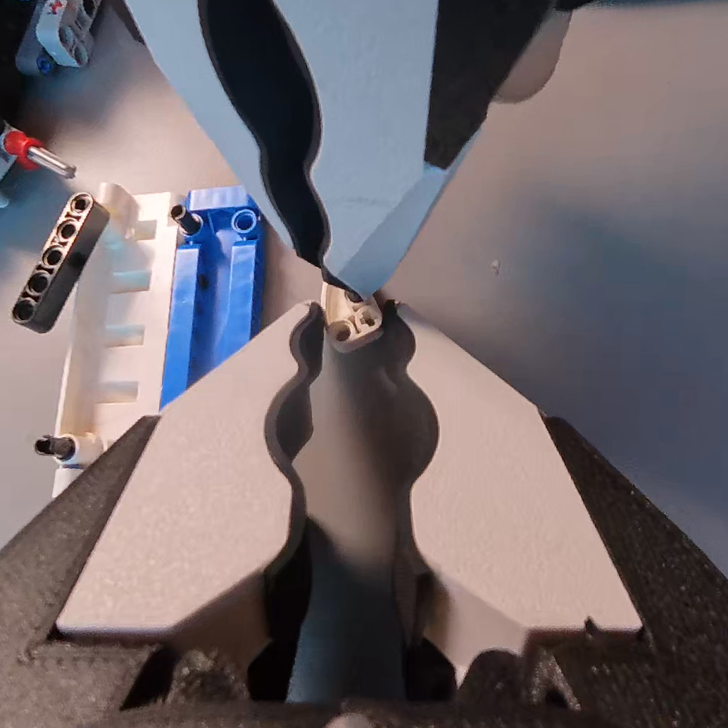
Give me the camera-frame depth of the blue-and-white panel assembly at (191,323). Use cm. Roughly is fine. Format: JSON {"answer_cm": 16}
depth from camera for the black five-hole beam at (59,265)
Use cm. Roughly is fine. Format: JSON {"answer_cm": 15}
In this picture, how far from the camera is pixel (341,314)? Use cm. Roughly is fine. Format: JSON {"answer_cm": 15}
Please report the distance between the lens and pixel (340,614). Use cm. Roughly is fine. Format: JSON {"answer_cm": 14}
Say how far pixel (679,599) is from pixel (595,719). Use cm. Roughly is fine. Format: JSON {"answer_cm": 2}
